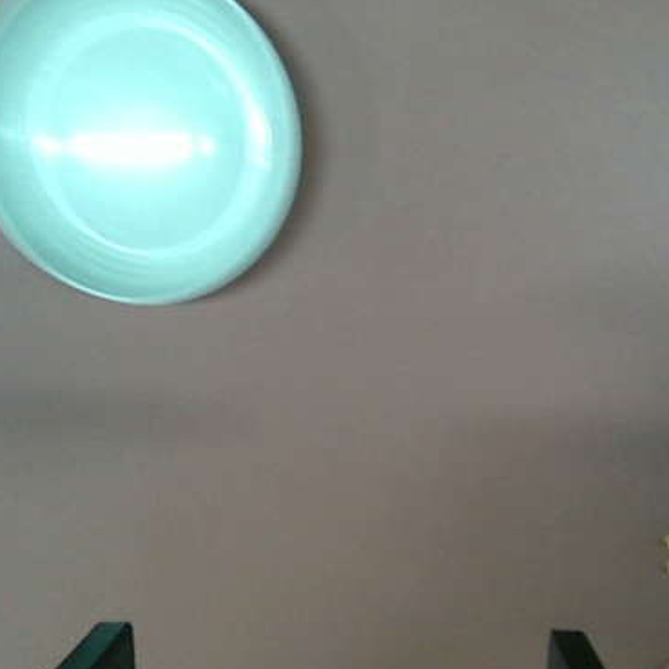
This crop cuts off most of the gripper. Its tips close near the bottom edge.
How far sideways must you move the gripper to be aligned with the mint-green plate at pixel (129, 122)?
0.150 m to the left.
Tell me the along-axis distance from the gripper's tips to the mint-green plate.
Approx. 0.289 m.
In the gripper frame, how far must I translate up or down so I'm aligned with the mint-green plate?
0.209 m up.
